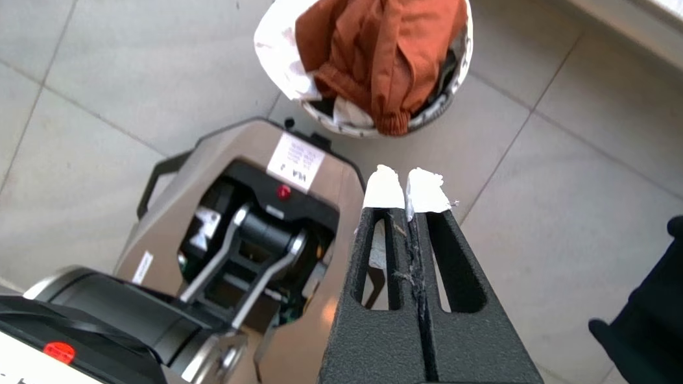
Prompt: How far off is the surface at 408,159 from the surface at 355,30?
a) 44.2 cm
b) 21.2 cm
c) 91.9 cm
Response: a

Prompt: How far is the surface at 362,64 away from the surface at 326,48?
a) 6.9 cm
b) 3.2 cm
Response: a

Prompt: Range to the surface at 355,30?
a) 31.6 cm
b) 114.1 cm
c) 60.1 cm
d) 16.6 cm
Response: c

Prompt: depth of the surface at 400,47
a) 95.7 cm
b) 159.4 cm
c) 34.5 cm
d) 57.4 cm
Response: d

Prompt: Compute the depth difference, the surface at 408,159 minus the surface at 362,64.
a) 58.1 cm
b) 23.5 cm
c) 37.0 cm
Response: c

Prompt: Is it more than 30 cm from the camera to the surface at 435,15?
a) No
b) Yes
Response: b

